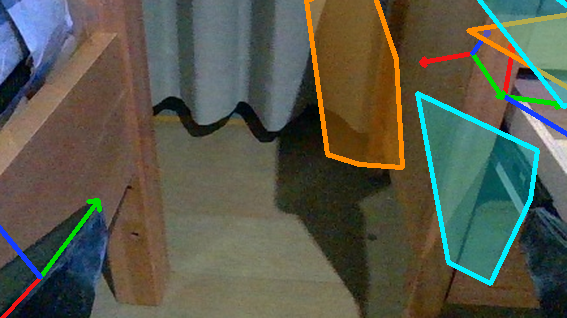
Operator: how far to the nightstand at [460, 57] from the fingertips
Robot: ~15 in.
